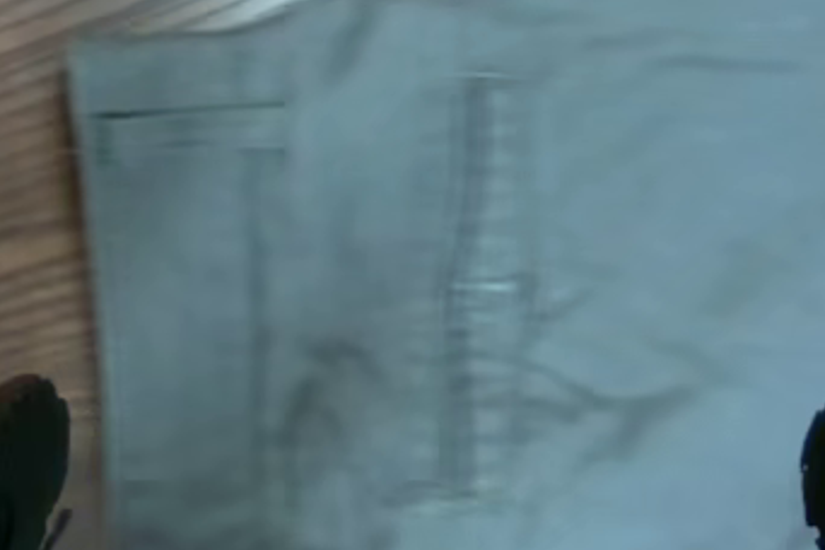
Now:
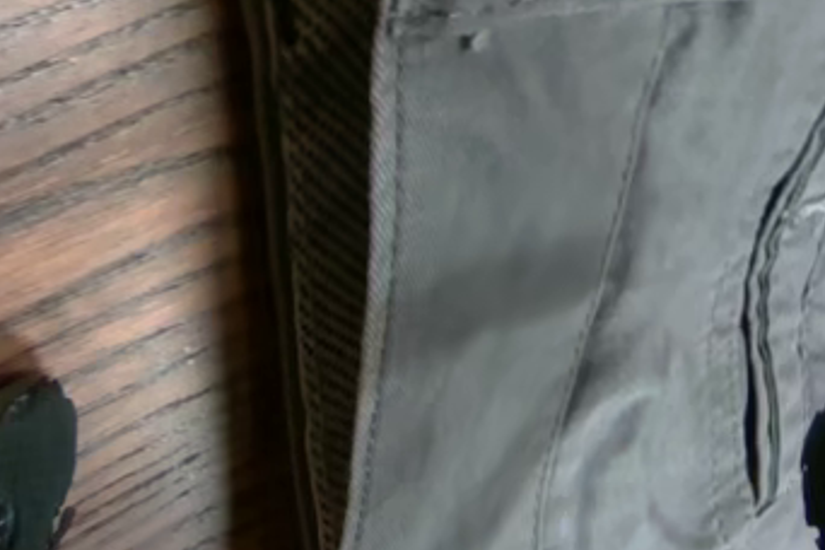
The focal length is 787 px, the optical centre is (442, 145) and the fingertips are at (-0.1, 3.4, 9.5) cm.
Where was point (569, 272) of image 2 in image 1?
[219, 285]
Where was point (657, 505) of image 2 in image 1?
[358, 467]
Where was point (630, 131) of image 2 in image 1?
[234, 211]
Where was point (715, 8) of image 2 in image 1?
[269, 151]
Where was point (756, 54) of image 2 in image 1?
[314, 176]
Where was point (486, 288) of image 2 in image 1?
[168, 286]
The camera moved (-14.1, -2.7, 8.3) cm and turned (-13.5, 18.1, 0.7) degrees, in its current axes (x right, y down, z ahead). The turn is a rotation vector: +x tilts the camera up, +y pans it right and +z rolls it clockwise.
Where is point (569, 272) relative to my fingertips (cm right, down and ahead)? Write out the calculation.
In image 1: (219, 285)
Lens distortion: small
Corrected for the turn = (219, 285) rotated by (13.5, -18.1, -0.7) degrees = (-81, 108)
Parallax in x = -81 - 569 = -650 px
Pixels from centre = -81 - 442 = -523 px
Depth = (focal length * move right - pixels from centre * move ahead) / parallax = (787 * (-14.1) - (-523) * 8.3) / (-650) = (-11096.7 - (-4340.9)) / (-650) = -6755.8 / (-650) = 10.4 cm
Right of the camera = (x - centre x) * depth / focal length = (569 - 442) * 10.4 / 787 = 1.7 cm
Down from the camera = (y - centre y) * depth / focal length = (272 - 145) * 10.4 / 787 = 1.7 cm
Offset = (right, down, depth) - fingertips = (1.7, 1.7, 10.4) - (-0.1, 3.4, 9.5) = (1.8, -1.7, 0.9) cm
If I closed now, would that point be between the fingertips? no
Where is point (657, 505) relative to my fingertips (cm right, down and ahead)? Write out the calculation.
In image 1: (358, 467)
Lens distortion: small
Corrected for the turn = (358, 467) rotated by (13.5, -18.1, -0.7) degrees = (106, 285)
Parallax in x = 106 - 657 = -551 px
Pixels from centre = 106 - 442 = -336 px
Depth = (focal length * move right - pixels from centre * move ahead) / parallax = (787 * (-14.1) - (-336) * 8.3) / (-551) = (-11096.7 - (-2788.8)) / (-551) = -8307.9 / (-551) = 15.1 cm
Right of the camera = (x - centre x) * depth / focal length = (657 - 442) * 15.1 / 787 = 4.1 cm
Down from the camera = (y - centre y) * depth / focal length = (505 - 145) * 15.1 / 787 = 6.9 cm
Offset = (right, down, depth) - fingertips = (4.1, 6.9, 15.1) - (-0.1, 3.4, 9.5) = (4.2, 3.5, 5.6) cm
If I closed now, would that point be between the fingertips? no
